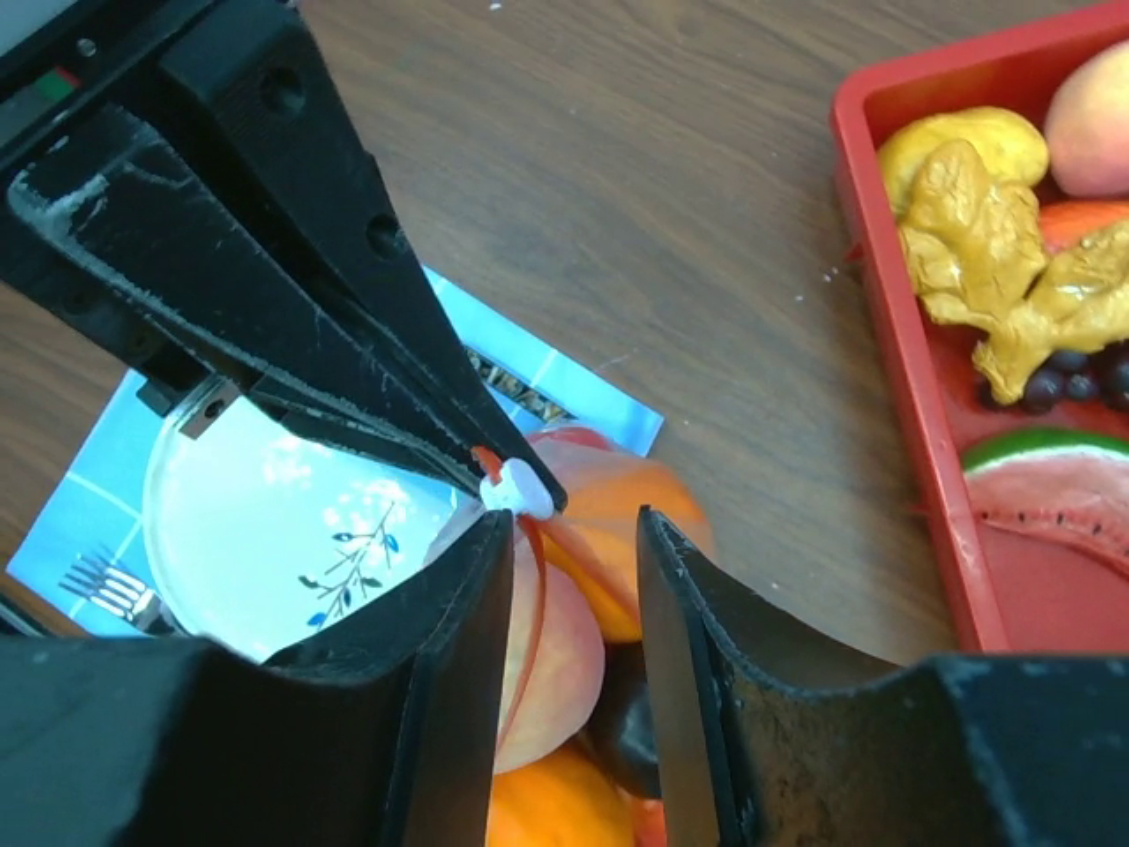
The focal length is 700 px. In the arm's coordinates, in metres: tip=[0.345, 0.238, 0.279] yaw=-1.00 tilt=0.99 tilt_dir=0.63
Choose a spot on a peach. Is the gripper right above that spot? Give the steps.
Peach: pixel (1087, 115)
Where the gripper would land: (622, 514)
Error right in the picture ≈ 0.229 m
Error up in the picture ≈ 0.190 m
Picture right, in the arm's axes = (cos(yaw), sin(yaw)) = (cos(-1.00), sin(-1.00)) = (0.540, -0.841)
Picture up, in the arm's axes = (-sin(yaw), cos(yaw)) = (0.841, 0.540)
Move = error right * picture right + error up * picture up = 0.229 * (0.540, -0.841) + 0.190 * (0.841, 0.540) = (0.283, -0.090) m
New position = tip + move = (0.345, 0.238) + (0.283, -0.090) = (0.628, 0.148) m
Distance to move = sqrt(0.283^2 + (-0.090)^2) = 0.297 m
Lined up (within 0.02 m)? 0.297 >= 0.02, so no
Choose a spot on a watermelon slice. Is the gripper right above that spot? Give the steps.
Watermelon slice: pixel (1052, 486)
Where the gripper would land: (622, 514)
Error right in the picture ≈ 0.223 m
Error up in the picture ≈ 0.014 m
Picture right, in the arm's axes = (cos(yaw), sin(yaw)) = (cos(-1.00), sin(-1.00)) = (0.540, -0.841)
Picture up, in the arm's axes = (-sin(yaw), cos(yaw)) = (0.841, 0.540)
Move = error right * picture right + error up * picture up = 0.223 * (0.540, -0.841) + 0.014 * (0.841, 0.540) = (0.132, -0.180) m
New position = tip + move = (0.345, 0.238) + (0.132, -0.180) = (0.477, 0.058) m
Distance to move = sqrt(0.132^2 + (-0.180)^2) = 0.223 m
Lined up (within 0.02 m)? 0.223 >= 0.02, so no
